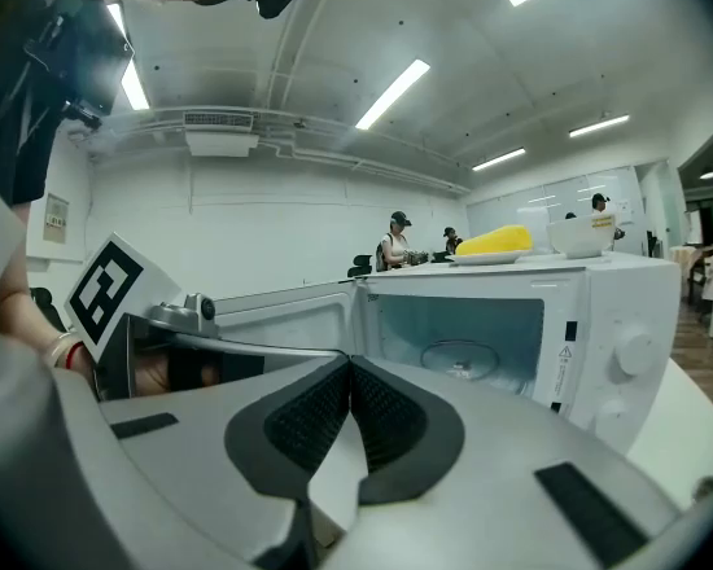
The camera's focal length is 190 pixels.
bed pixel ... not found
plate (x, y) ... [462, 358]
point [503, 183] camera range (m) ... 3.91
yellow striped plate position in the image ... can't see any yellow striped plate
